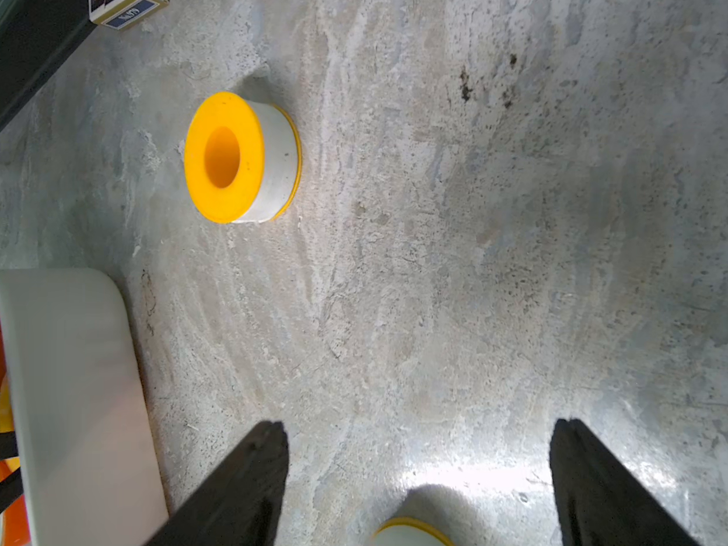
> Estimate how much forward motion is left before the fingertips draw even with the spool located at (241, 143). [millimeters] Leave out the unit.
106
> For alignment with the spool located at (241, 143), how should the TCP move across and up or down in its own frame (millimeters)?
76 left and 38 up
